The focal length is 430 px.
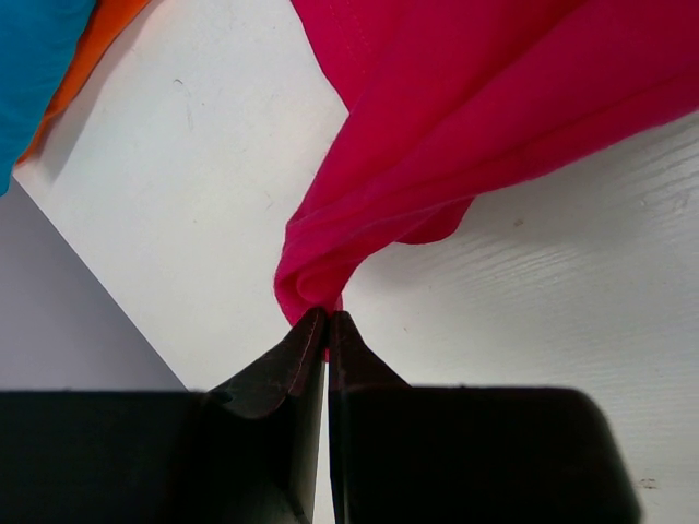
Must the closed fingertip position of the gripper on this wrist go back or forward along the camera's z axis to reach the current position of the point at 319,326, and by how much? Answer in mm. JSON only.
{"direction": "back", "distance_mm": 27}

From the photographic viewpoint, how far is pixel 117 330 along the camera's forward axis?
366 mm

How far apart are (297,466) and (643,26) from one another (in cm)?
12.4

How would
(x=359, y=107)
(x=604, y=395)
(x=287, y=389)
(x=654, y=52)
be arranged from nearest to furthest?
(x=287, y=389) → (x=654, y=52) → (x=359, y=107) → (x=604, y=395)

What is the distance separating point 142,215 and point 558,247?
0.741 feet

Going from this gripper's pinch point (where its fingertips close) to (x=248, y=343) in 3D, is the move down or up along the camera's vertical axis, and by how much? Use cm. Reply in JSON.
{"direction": "down", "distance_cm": 3.0}

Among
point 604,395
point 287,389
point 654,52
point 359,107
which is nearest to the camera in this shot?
point 287,389

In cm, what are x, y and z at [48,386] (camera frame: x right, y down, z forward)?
(-23.2, 9.2, 33.0)

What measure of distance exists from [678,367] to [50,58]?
267mm

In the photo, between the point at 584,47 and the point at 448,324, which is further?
the point at 448,324

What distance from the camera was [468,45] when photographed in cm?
12.3

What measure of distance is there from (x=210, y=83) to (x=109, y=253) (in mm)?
171

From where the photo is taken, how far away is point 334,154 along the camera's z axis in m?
0.16

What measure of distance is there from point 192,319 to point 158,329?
1.92 inches

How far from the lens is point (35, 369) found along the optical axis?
0.33 metres

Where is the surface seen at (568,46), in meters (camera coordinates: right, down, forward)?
(0.058, -0.058, 0.109)

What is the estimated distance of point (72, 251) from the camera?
1.066 feet

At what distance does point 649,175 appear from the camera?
12.5cm

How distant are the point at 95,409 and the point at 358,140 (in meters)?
0.13

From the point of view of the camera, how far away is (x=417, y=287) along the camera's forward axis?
185 mm

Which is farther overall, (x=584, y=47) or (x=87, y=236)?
(x=87, y=236)

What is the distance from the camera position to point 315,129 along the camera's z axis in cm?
17.1

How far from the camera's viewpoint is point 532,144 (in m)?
0.12

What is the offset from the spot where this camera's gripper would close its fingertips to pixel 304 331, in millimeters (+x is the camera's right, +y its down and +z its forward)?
(-6, 0, -32)

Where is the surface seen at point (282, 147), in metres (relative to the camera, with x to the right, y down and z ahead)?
(-0.027, -0.052, 0.183)

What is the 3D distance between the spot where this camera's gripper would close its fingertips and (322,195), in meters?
0.05

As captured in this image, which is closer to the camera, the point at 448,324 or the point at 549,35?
the point at 549,35
